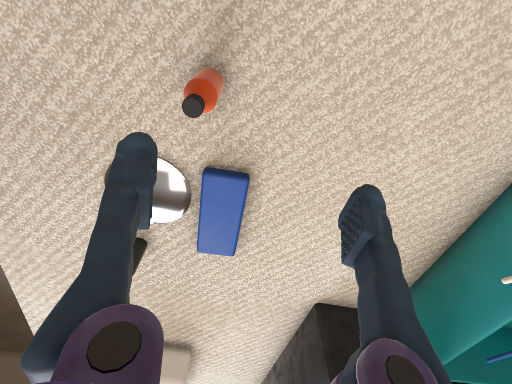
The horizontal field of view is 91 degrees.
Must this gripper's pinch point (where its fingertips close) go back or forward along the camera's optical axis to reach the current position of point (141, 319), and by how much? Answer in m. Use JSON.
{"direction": "back", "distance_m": 0.081}

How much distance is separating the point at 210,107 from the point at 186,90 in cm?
3.5

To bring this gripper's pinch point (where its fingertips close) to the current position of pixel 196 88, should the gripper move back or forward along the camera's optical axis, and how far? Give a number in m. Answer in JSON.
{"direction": "forward", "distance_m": 0.170}

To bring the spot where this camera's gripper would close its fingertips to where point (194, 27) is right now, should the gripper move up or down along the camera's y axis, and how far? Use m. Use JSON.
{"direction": "up", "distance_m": 0.229}

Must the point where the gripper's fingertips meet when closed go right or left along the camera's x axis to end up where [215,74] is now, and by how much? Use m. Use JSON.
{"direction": "left", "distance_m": 0.059}

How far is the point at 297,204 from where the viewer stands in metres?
0.539

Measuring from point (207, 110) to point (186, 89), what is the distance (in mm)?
35

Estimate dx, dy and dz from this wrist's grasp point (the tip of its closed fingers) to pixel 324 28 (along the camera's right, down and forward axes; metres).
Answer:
(0.097, -0.228, 0.226)

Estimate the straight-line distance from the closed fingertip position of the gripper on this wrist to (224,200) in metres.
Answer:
0.368

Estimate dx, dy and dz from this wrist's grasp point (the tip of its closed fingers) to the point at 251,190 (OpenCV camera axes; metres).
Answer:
(-0.009, 0.002, 0.383)

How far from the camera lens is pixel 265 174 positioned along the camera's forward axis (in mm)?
497

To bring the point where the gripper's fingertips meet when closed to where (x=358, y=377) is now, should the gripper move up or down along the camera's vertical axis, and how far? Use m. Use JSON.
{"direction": "down", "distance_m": 0.050}

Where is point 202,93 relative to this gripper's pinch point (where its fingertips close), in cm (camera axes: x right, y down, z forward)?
(-6.5, -11.3, 17.0)

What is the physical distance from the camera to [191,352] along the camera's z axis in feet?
3.012

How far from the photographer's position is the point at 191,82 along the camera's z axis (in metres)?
0.313

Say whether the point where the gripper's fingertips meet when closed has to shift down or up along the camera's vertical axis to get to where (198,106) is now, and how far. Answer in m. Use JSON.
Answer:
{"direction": "up", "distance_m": 0.091}

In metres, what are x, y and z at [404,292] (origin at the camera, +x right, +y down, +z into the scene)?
(0.049, 0.033, 0.084)

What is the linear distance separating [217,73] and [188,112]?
0.408 ft

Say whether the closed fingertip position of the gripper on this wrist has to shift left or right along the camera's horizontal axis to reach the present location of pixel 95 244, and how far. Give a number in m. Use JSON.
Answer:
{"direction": "left", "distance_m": 0.044}

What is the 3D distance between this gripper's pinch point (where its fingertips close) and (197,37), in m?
0.330
